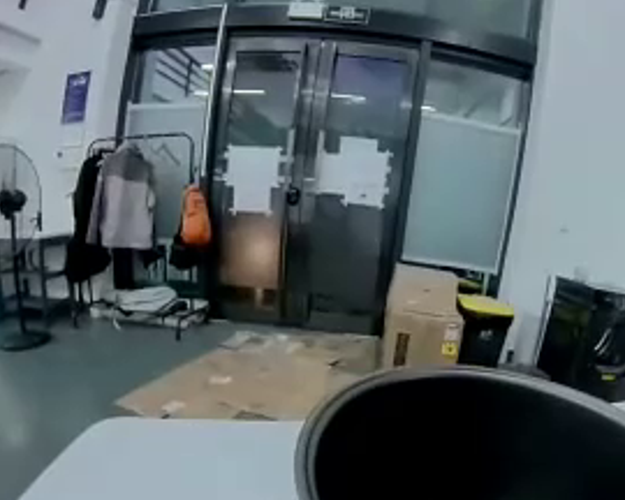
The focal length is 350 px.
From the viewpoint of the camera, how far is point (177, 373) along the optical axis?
80.99 inches

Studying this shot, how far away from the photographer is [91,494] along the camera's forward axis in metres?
0.251

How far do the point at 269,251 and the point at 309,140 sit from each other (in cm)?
95.9

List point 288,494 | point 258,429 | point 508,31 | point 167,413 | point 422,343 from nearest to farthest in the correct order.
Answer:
1. point 288,494
2. point 258,429
3. point 167,413
4. point 422,343
5. point 508,31

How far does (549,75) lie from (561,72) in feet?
0.348

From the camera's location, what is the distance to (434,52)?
2709mm

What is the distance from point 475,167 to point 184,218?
2287 mm

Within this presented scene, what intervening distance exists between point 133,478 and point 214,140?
3.065 m

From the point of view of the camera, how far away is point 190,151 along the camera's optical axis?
9.197 ft

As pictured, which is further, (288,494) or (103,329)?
(103,329)

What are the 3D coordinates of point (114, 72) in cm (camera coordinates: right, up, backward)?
(-176.9, 160.2, -300.6)

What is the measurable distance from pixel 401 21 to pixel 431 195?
1443mm

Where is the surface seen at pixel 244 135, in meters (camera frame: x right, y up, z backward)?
(-0.576, 0.954, -3.021)

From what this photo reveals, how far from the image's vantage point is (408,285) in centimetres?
240.8

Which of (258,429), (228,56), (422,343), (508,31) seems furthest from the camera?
(228,56)

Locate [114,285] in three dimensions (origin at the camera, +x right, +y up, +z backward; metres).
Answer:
(-1.910, -0.271, -3.312)

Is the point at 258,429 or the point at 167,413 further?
the point at 167,413

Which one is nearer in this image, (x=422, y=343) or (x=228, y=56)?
(x=422, y=343)

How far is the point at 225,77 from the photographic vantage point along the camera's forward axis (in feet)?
9.906

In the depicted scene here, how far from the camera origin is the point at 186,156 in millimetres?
2987

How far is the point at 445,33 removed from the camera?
2.603 metres

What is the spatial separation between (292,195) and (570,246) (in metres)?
2.277

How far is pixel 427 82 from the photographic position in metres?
2.730
